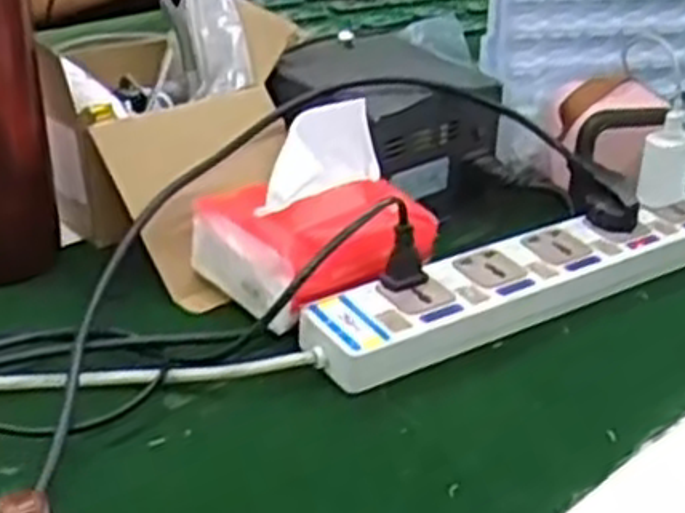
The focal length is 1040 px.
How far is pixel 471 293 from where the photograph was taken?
23.88 inches

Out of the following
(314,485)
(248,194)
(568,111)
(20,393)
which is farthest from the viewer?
(568,111)

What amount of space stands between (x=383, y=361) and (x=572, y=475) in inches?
4.69

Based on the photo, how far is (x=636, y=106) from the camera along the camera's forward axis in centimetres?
70.8

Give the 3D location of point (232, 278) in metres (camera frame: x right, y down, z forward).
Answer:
(-0.062, 0.013, 0.619)

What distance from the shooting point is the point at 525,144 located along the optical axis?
0.783 m

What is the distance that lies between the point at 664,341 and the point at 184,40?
40.1 cm

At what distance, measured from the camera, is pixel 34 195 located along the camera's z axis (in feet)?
2.159

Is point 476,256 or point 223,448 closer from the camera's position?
point 223,448

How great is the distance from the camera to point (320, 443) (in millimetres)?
540

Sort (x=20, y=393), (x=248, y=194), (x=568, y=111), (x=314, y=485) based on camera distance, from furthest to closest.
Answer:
(x=568, y=111), (x=248, y=194), (x=20, y=393), (x=314, y=485)

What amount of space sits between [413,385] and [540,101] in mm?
278

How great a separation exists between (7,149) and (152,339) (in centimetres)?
14.8

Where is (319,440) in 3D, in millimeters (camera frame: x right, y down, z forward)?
(-12, 95, 543)

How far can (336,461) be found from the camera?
53.0 centimetres

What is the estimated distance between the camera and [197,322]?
62.6cm

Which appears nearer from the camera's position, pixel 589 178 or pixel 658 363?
pixel 658 363

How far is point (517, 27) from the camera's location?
2.513 feet

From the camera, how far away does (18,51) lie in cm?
61.5

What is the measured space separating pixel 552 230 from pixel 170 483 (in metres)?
0.300

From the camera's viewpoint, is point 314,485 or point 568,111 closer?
point 314,485

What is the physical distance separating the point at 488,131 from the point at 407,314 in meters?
0.207

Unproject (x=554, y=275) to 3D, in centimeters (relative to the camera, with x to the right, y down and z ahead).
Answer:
(12.9, 1.2, 62.4)
